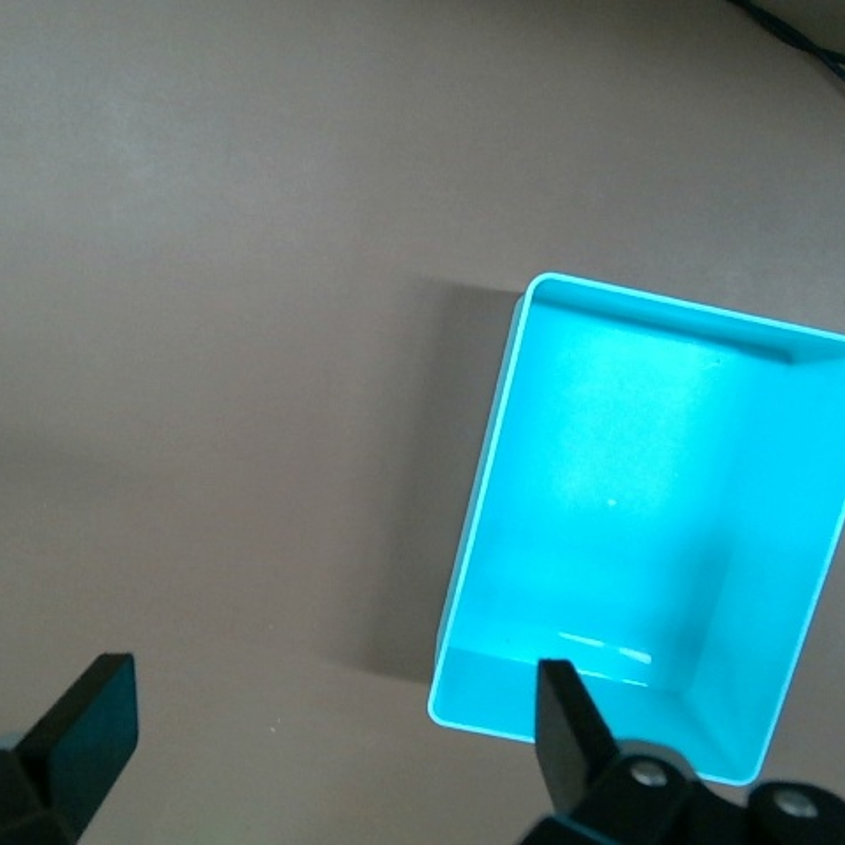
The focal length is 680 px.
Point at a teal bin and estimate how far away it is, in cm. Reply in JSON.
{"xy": [831, 548], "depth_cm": 44.1}
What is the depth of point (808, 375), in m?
0.500
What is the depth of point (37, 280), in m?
0.543
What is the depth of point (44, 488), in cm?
57.0
